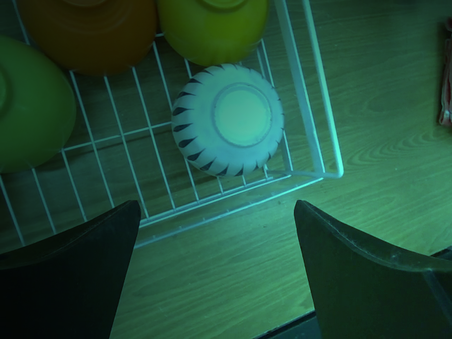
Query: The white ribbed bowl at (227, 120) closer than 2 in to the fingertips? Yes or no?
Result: No.
